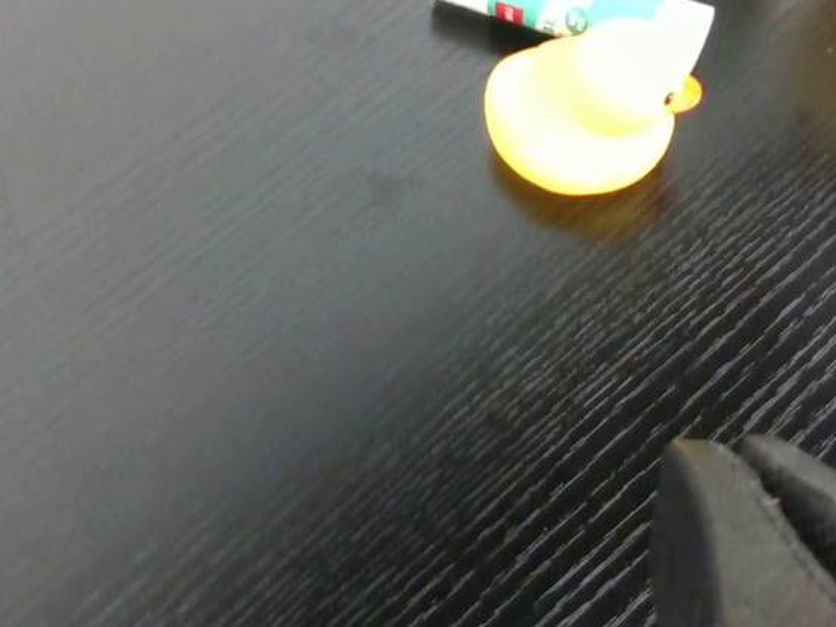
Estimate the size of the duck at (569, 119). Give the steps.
Real size ≈ 5.1 cm
Endpoints: (494, 145), (693, 77)
Size in pixels = √((693 − 494)² + (145 − 77)²) = 210 px
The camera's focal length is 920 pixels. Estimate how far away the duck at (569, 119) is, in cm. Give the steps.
Depth = focal length × real size ÷ size in pixels = 920 × 5.1 ÷ 210 = 22.3 cm
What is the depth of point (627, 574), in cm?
20.1
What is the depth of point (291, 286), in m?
0.24
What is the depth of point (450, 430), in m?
0.22
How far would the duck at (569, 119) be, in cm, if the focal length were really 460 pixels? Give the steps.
Depth = focal length × real size ÷ size in pixels = 460 × 5.1 ÷ 210 = 11.2 cm
